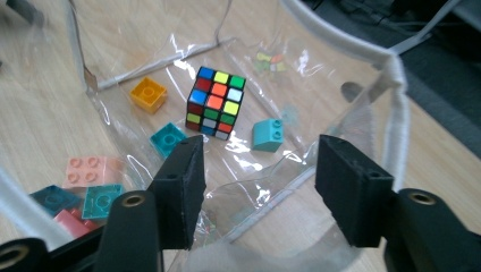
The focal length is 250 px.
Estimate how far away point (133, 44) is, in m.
0.353
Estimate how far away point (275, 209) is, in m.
0.281
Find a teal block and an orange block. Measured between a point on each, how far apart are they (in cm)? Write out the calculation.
Teal block: pixel (268, 134), depth ≈ 29.3 cm
Orange block: pixel (149, 92), depth ≈ 30.2 cm
Gap in the image plane ≈ 15.4 cm
Depth gap = 30.2 - 29.3 = 0.9 cm
Distance = √(gap in the image plane² + depth gap²) = √(15.4² + 0.9²) = 15.4 cm
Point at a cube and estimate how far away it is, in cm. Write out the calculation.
Location: (214, 101)
Edges: (189, 94), (239, 111)
Span in pixels = √((239 - 189)² + (111 - 94)²) = 53 px
True span ≈ 5.5 cm
Distance = focal length · true span / span in pixels = 250 · 5.5 / 53 = 25.9 cm
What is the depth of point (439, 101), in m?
1.403
